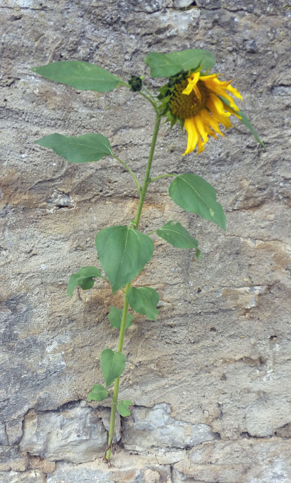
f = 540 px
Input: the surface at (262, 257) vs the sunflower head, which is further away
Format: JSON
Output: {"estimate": "surface at (262, 257)"}
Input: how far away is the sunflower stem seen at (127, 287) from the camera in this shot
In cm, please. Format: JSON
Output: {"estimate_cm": 95.2}
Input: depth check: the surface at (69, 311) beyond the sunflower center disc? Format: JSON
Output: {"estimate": true}
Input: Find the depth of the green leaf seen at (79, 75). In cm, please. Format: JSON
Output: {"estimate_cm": 76.6}
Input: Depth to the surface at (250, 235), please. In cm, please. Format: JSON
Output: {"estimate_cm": 110.2}
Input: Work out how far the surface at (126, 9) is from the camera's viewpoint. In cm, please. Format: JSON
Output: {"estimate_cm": 104.5}
